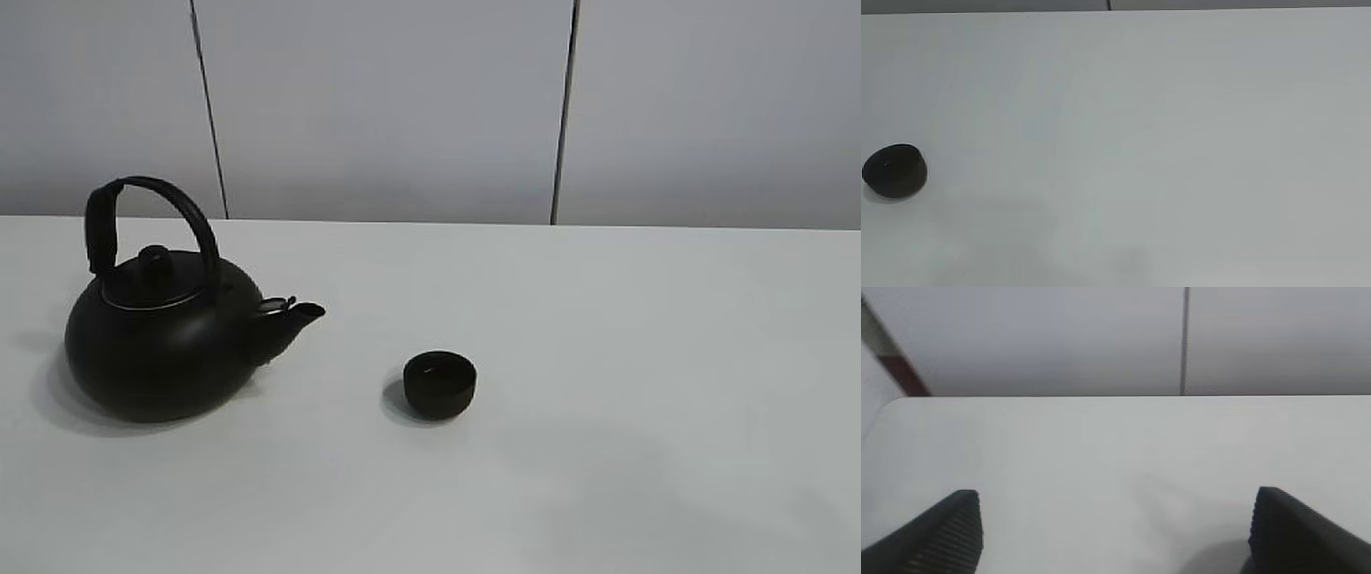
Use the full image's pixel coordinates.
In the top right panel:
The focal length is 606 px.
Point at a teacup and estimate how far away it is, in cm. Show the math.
Position in the image: (894, 170)
Edges: (883, 149), (908, 197)
Apparent size = √((908 - 883)² + (197 - 149)²) = 54 px
Real size ≈ 4.5 cm
Depth = focal length · real size / apparent size = 606 · 4.5 / 54 = 50.5 cm
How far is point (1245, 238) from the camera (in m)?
0.457
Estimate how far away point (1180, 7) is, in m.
0.658
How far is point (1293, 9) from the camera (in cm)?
63.0
